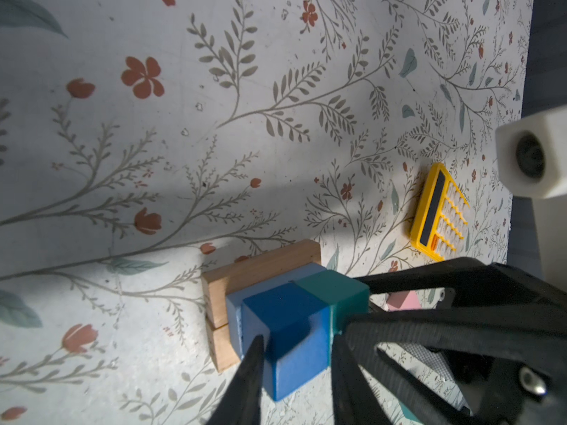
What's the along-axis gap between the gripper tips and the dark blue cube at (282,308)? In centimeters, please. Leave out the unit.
1.6
